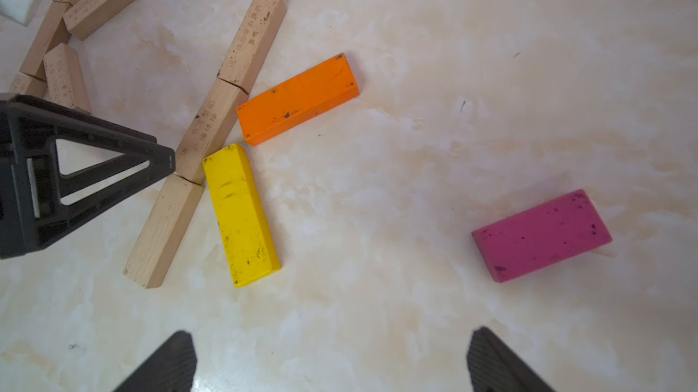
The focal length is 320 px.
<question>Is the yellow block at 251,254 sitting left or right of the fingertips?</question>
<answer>left</answer>
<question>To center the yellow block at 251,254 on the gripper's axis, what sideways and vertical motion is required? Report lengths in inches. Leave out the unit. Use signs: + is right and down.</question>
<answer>(-2.0, +2.1)</answer>
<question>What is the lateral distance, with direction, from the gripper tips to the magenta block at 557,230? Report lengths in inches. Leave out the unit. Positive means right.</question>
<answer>+4.9</answer>
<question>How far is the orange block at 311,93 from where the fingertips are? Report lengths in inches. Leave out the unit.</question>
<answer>6.6</answer>
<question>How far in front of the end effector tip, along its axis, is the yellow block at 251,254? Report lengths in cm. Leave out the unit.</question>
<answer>10.1</answer>
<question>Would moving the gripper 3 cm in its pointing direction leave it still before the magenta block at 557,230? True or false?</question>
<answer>true</answer>
